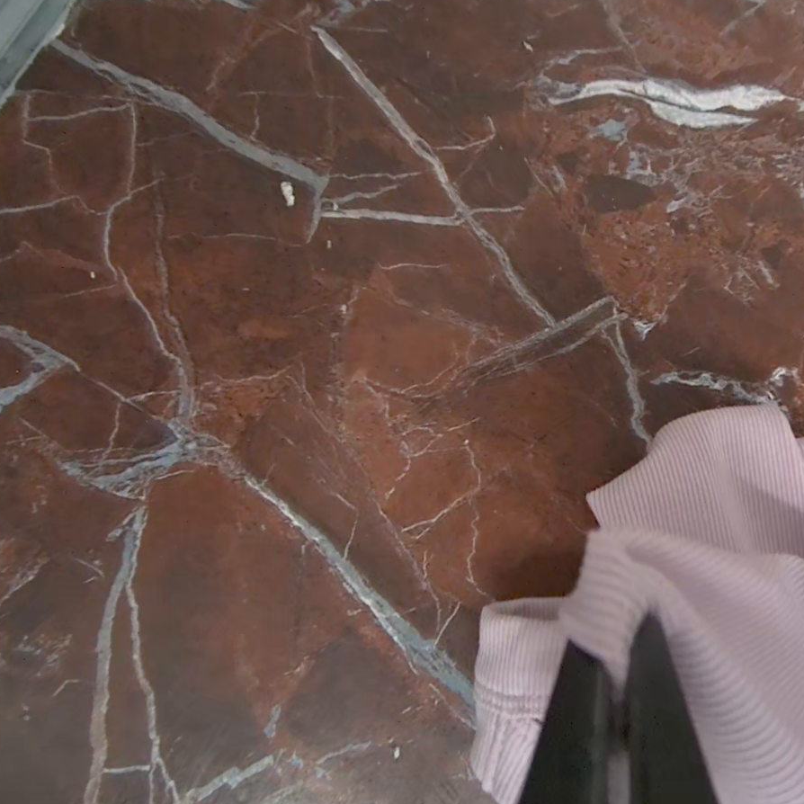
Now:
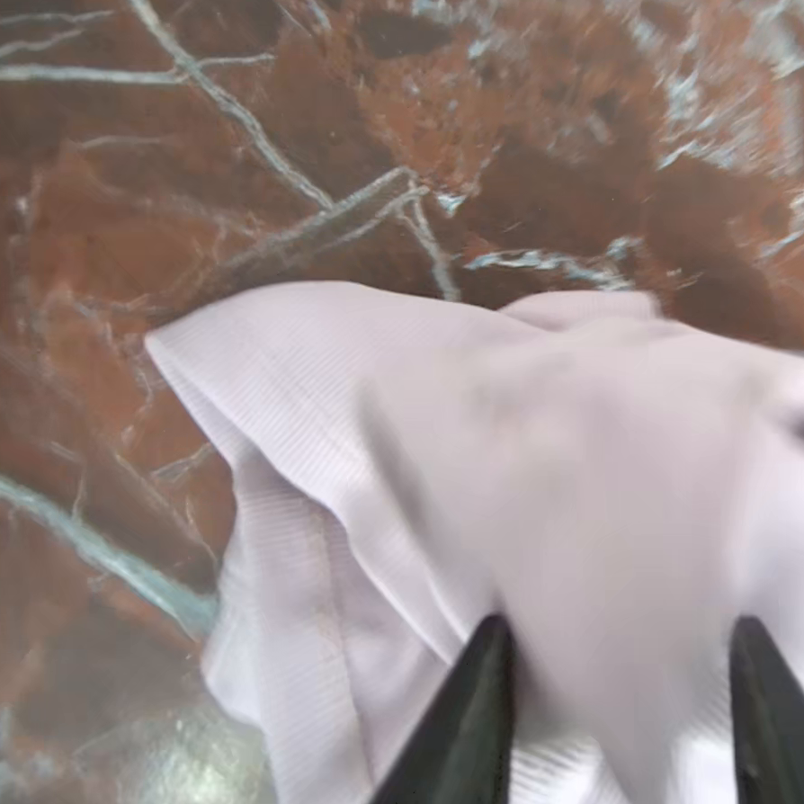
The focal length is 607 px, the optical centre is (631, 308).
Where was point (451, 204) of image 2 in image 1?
[644, 329]
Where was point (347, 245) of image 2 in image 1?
[562, 357]
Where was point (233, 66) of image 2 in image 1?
[495, 214]
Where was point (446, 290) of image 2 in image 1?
[635, 401]
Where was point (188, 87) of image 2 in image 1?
[462, 229]
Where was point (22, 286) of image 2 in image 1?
[335, 370]
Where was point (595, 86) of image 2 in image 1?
[765, 239]
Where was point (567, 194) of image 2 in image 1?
[739, 327]
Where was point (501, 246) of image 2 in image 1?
[681, 367]
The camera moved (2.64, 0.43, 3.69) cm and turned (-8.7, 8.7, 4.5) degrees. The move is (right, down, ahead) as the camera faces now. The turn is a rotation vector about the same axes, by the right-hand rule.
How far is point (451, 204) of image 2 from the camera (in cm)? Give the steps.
In image 1: (644, 329)
Lens distortion: small
With the camera's turn undone = (644, 329) rotated by (8.7, -8.7, -4.5) degrees = (549, 239)
Shift in x = 549 - 451 = 98 px
Pixels from centre = 549 - 631 = -82 px
Depth = (focal length * move right - pixels from centre * move ahead) / shift = (607 * 2.64 - (-82) * 3.69) / 98 = (1602.48 - (-302.58)) / 98 = 1905.06 / 98 = 19.4 cm
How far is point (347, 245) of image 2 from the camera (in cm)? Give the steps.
In image 1: (562, 357)
Lens distortion: small
With the camera's turn undone = (562, 357) rotated by (8.7, -8.7, -4.5) degrees = (467, 274)
Shift in x = 467 - 347 = 120 px
Pixels from centre = 467 - 631 = -164 px
Depth = (focal length * move right - pixels from centre * move ahead) / shift = (607 * 2.64 - (-164) * 3.69) / 120 = (1602.48 - (-605.16)) / 120 = 2207.64 / 120 = 18.4 cm
